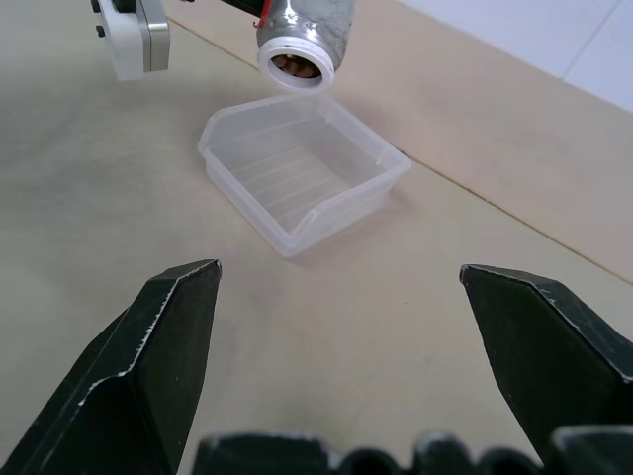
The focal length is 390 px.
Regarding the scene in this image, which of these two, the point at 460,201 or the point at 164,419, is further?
the point at 460,201

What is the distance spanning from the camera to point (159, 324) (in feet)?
0.21

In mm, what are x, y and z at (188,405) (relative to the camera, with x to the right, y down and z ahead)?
(-24, 33, 76)

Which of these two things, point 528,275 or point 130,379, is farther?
point 528,275

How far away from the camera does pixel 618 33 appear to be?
1.759ft

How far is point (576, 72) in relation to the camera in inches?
22.86

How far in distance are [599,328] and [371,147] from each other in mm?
261

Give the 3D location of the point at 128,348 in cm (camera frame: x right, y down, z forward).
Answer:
(-2.8, 1.8, 6.0)

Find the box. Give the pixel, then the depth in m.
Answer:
(297, 172), 0.285 m

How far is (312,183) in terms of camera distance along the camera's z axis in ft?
0.92

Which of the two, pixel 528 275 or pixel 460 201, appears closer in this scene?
pixel 528 275

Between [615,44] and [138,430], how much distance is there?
0.73m

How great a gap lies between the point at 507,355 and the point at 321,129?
0.28m

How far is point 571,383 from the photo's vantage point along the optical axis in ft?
0.21

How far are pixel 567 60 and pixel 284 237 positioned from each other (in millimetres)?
593

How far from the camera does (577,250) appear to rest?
0.31m

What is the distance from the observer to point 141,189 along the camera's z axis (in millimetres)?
242

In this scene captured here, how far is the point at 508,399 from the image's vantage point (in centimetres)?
8.0
